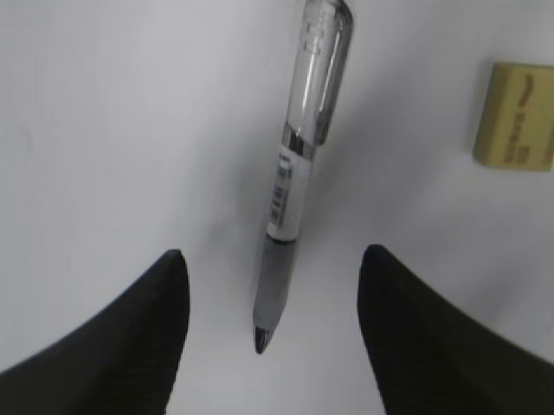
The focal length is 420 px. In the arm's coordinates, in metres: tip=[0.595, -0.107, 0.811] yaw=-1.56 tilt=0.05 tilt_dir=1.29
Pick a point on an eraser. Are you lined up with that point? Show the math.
Eraser: pixel (514, 114)
Where the gripper would land: (276, 231)
Error right in the image ≈ 0.070 m
Error up in the image ≈ 0.042 m
Image right, in the arm's axes = (cos(yaw), sin(yaw)) = (cos(-1.56), sin(-1.56)) = (0.011, -1.000)
Image up, in the arm's axes = (-sin(yaw), cos(yaw)) = (1.000, 0.011)
Move = error right × image right + error up × image up = 0.070 × (0.011, -1.000) + 0.042 × (1.000, 0.011) = (0.043, -0.070) m
Goal = tip + move = (0.595, -0.107) + (0.043, -0.070) = (0.638, -0.177) m
Distance to move = √(0.043² + (-0.070)²) = 0.082 m
Lined up (within 0.02 m)? 0.082 ≥ 0.02, so no
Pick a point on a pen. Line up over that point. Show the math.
Pen: pixel (294, 181)
Where the gripper would land: (276, 231)
Error right in the image ≈ 0.005 m
Error up in the image ≈ 0.018 m
Image right, in the arm's axes = (cos(yaw), sin(yaw)) = (cos(-1.56), sin(-1.56)) = (0.011, -1.000)
Image up, in the arm's axes = (-sin(yaw), cos(yaw)) = (1.000, 0.011)
Move = error right × image right + error up × image up = 0.005 × (0.011, -1.000) + 0.018 × (1.000, 0.011) = (0.018, -0.005) m
Goal = tip + move = (0.595, -0.107) + (0.018, -0.005) = (0.613, -0.112) m
Distance to move = √(0.018² + (-0.005)²) = 0.019 m
Lined up before the move (within 0.02 m)? 0.019 < 0.02, so yes
